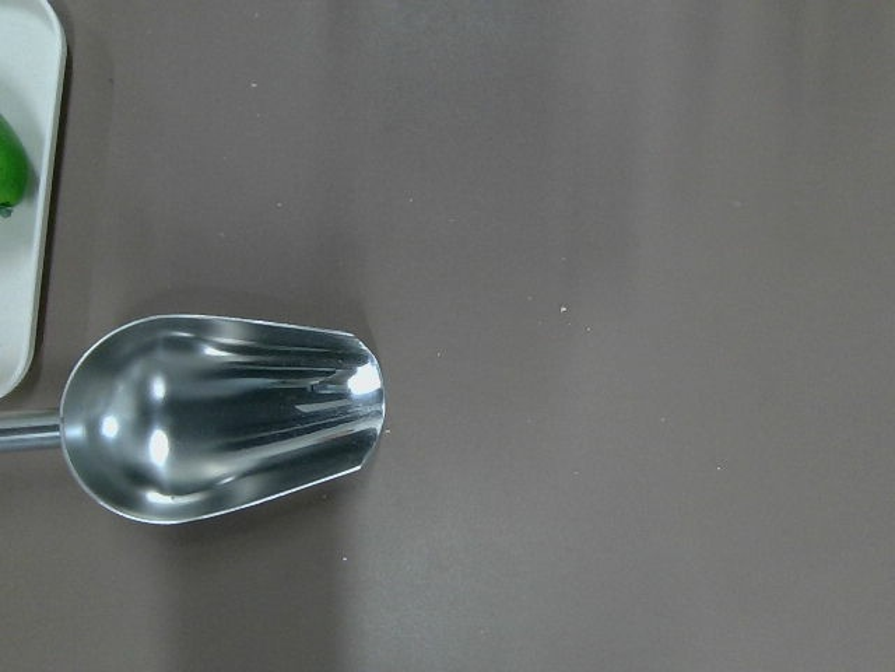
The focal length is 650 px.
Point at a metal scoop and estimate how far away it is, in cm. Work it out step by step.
Pixel: (197, 416)
Endpoints: (192, 315), (192, 520)
Apparent span = 520 - 315 = 205 px
Physical span: about 9.7 cm
Depth = focal length * physical span / apparent span = 650 * 9.7 / 205 = 30.8 cm
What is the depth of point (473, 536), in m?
0.346
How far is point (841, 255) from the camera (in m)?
0.350
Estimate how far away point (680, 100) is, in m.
0.347
